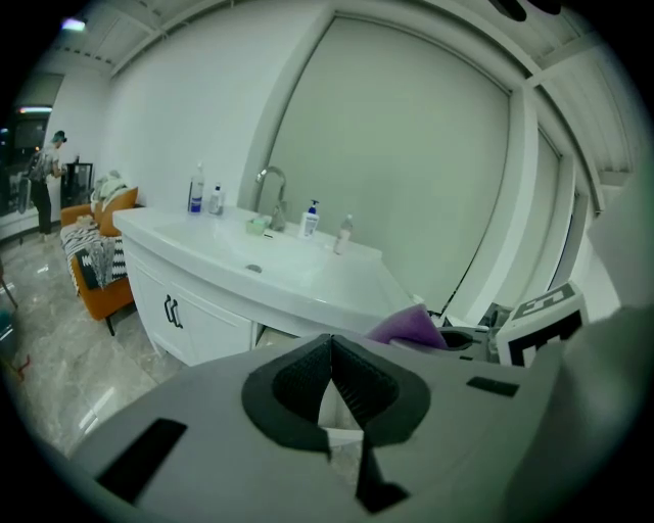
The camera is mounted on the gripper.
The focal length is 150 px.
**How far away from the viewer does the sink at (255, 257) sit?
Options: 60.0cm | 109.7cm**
60.0cm

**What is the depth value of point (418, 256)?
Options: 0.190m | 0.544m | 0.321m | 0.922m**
0.922m

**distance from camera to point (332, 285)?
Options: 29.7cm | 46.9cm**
46.9cm

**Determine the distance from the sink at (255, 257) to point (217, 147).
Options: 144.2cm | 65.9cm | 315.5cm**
65.9cm

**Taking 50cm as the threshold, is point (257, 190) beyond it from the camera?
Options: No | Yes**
Yes

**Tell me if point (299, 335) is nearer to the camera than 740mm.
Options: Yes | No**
Yes

